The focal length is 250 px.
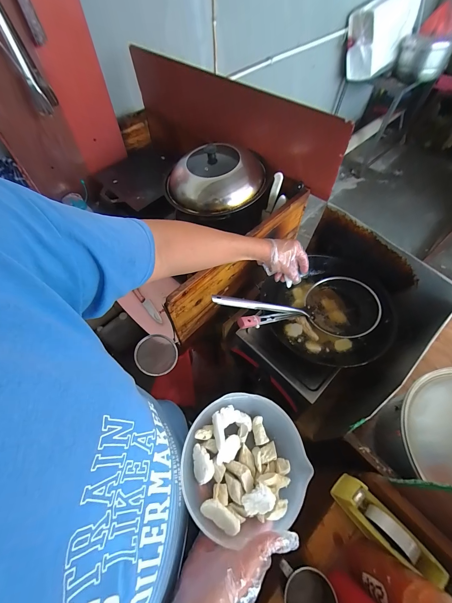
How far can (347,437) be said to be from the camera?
52.4 centimetres

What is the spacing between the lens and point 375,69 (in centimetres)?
169.6

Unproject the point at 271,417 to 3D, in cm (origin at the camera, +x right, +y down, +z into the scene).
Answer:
(7.1, 18.2, 39.3)

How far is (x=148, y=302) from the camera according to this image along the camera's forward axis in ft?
2.834

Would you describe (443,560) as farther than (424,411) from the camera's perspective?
No

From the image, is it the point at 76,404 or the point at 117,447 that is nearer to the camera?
the point at 76,404

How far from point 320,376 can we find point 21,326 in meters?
0.650

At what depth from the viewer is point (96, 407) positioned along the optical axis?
0.734ft

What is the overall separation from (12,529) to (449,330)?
1069 mm

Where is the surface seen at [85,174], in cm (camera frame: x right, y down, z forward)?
(-59.3, -53.5, 106.1)

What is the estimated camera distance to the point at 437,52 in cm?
160.1

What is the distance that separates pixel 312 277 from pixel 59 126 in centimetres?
106.1

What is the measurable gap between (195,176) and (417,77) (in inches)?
82.62

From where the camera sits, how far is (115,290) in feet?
1.095

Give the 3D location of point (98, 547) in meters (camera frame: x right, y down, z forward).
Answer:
(-0.112, 0.215, 0.220)

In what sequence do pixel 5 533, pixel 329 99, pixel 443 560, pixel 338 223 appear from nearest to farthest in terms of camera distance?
pixel 5 533, pixel 443 560, pixel 338 223, pixel 329 99

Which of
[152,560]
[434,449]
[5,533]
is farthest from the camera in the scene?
[434,449]

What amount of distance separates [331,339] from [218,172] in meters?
0.562

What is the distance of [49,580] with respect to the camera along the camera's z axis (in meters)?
0.167

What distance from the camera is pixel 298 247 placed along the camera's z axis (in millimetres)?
573

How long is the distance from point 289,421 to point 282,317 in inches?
11.97

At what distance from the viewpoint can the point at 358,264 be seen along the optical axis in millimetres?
693

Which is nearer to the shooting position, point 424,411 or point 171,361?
point 424,411
